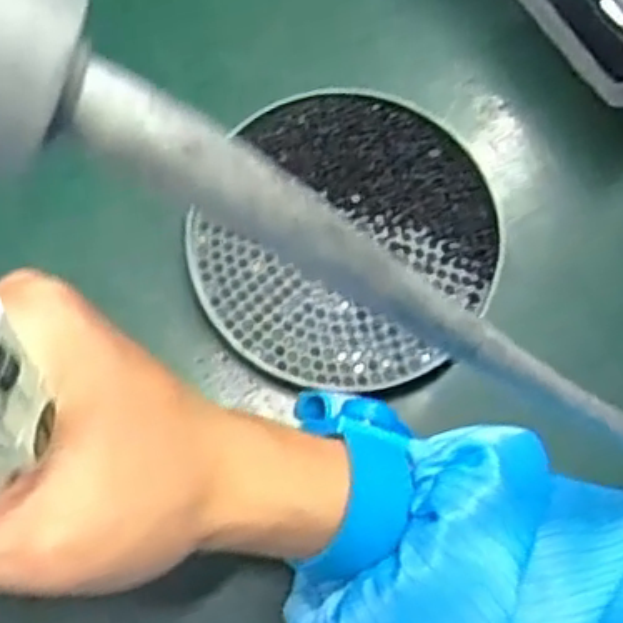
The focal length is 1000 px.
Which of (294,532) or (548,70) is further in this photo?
(548,70)

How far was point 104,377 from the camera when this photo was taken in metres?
0.24

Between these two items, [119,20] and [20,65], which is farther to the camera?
[119,20]

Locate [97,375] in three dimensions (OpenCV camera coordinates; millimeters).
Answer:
(-52, 16, 241)

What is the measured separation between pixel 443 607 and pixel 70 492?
97 millimetres

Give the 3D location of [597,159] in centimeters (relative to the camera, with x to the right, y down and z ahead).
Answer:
(11.2, -6.0, 40.0)

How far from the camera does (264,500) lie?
0.26 m

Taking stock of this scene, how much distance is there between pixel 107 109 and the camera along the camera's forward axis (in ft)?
0.30

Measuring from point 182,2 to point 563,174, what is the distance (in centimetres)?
17.4

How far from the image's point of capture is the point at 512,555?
25.8 cm

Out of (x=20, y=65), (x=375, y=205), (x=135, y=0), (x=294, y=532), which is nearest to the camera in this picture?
(x=20, y=65)

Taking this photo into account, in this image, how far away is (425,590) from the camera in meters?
0.25

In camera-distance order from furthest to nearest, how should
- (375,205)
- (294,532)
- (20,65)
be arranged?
(375,205) → (294,532) → (20,65)

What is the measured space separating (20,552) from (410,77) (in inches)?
10.69

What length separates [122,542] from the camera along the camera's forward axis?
23.5cm

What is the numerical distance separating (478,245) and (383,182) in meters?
0.04

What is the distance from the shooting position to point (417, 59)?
420 mm

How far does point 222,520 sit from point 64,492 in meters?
0.04

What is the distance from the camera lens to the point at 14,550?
22.2cm

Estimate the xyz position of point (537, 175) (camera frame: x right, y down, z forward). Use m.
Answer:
(0.090, -0.054, 0.406)

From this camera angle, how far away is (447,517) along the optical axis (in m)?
0.26

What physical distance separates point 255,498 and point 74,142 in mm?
183
